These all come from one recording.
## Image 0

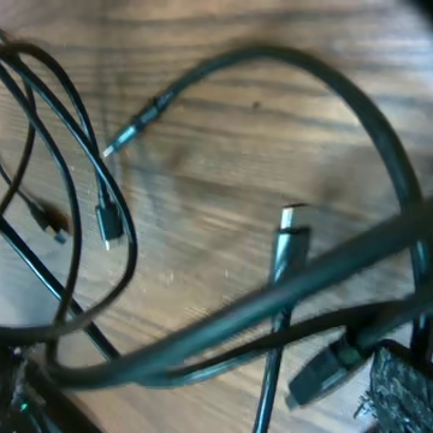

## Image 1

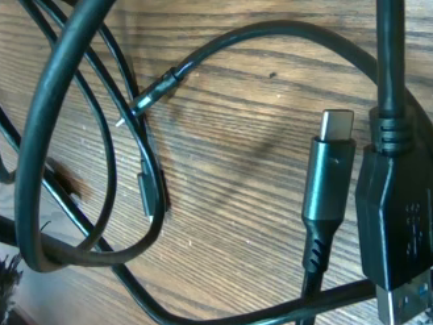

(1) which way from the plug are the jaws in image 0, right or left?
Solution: right
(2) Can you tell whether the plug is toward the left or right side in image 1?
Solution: right
